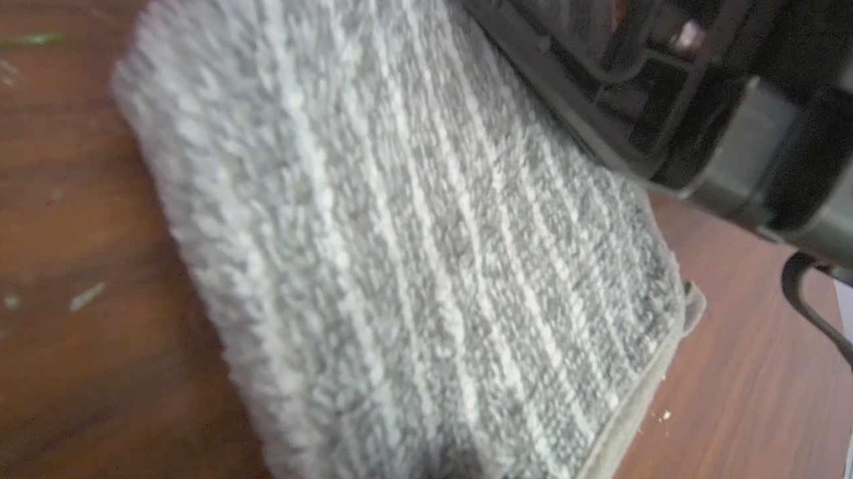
To point right at the cloth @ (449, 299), I need to shift 0.4 cm to the left and 2.6 cm up.
From the viewpoint of this photo, the cloth is 10.2 cm away.
